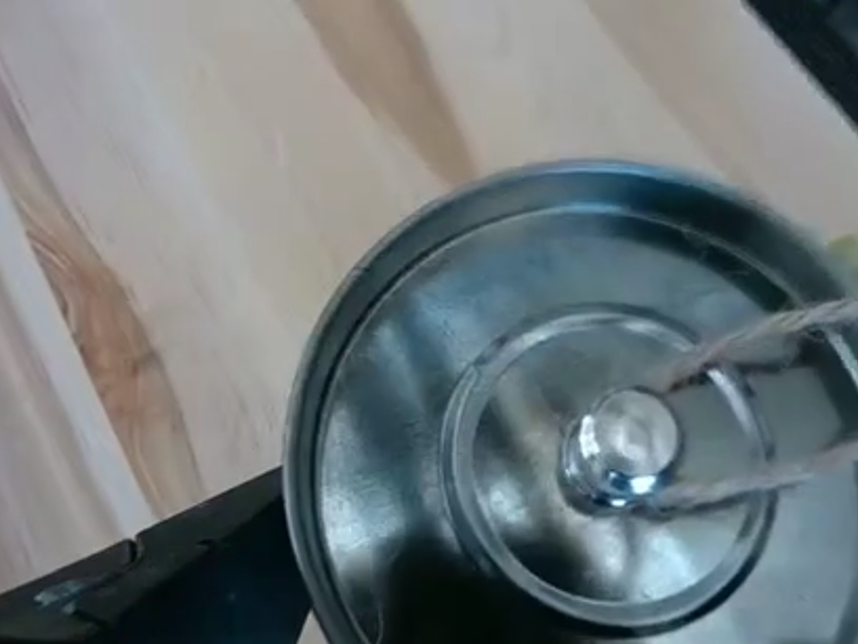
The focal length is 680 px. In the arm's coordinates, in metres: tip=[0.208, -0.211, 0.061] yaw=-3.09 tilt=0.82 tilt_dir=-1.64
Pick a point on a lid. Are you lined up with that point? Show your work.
Lid: pixel (552, 621)
Going straight down, the gripper lands at: (589, 502)
Gap right in the picture ≈ -0.008 m
Gap up in the picture ≈ -0.020 m
Picture right, in the arm's axes = (cos(yaw), sin(yaw)) = (cos(-3.09), sin(-3.09)) = (-0.999, -0.052)
Picture up, in the arm's axes = (-sin(yaw), cos(yaw)) = (0.052, -0.999)
Move = gap right × picture right + gap up × picture up = -0.008 × (-0.999, -0.052) + (-0.020) × (0.052, -0.999) = (0.007, 0.020) m
Goal = tip + move = (0.208, -0.211) + (0.007, 0.020) = (0.215, -0.191) m
Length of the move = √(0.007² + 0.020²) = 0.021 m
Lined up (within 0.02 m)? 0.021 ≥ 0.02, so no
